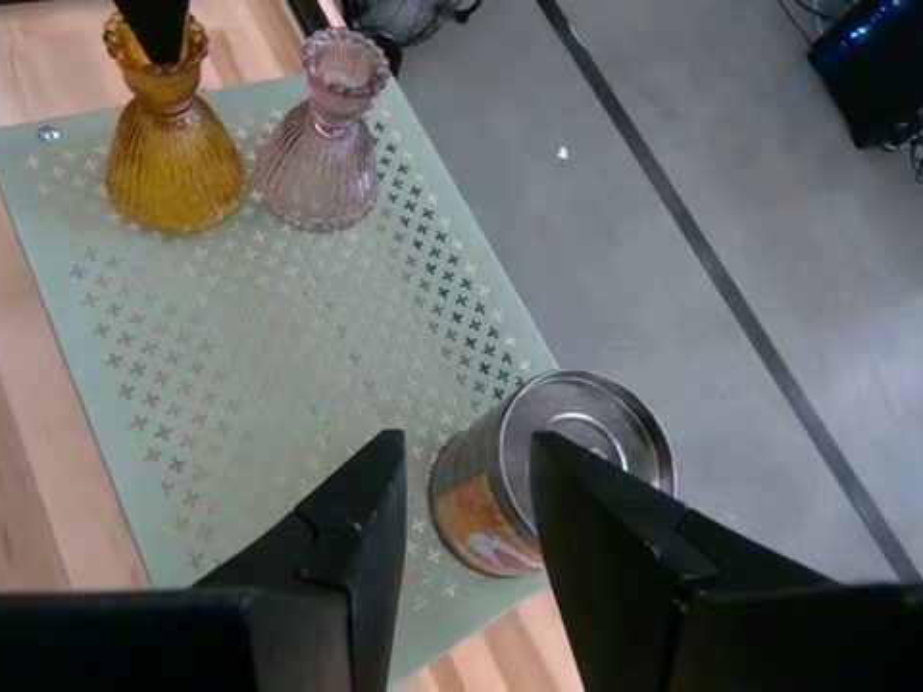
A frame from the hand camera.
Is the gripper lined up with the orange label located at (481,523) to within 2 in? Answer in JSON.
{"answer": false}
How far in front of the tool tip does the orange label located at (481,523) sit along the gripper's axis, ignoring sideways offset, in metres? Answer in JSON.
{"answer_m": 0.113}
